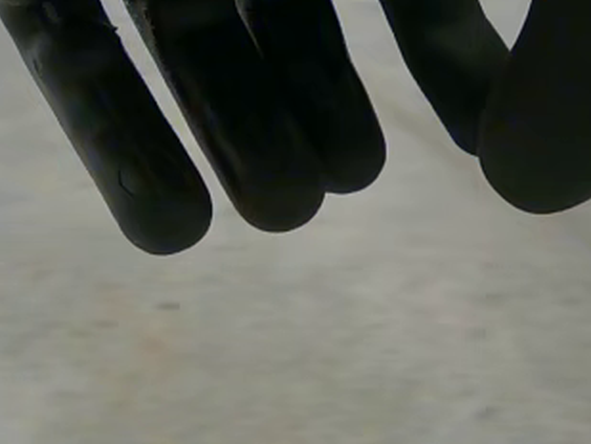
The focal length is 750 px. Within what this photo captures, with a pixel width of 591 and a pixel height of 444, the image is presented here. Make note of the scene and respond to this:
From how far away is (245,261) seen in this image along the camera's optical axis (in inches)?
26.26

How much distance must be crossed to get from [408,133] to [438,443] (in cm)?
27.0

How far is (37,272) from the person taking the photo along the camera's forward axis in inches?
28.93

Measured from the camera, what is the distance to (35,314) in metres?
0.72

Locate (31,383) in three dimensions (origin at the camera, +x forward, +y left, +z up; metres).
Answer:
(0.689, 0.234, -0.145)

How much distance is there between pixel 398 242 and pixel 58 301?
322 mm

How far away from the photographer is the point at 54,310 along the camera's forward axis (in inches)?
27.99

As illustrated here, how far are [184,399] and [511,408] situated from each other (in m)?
0.27

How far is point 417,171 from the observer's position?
64.9 cm

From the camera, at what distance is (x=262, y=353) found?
628 mm

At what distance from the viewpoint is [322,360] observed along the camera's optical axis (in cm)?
60.9

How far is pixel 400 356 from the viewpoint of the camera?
59.1cm

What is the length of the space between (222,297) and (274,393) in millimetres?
99

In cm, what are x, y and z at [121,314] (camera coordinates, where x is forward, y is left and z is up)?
(68.6, 15.4, -8.3)

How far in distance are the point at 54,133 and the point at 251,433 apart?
1.269 ft

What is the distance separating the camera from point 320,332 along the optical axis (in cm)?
62.0

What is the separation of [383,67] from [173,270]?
10.59 inches

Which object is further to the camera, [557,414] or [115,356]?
[115,356]

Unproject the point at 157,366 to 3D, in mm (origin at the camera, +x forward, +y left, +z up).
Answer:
(655, 117, -124)
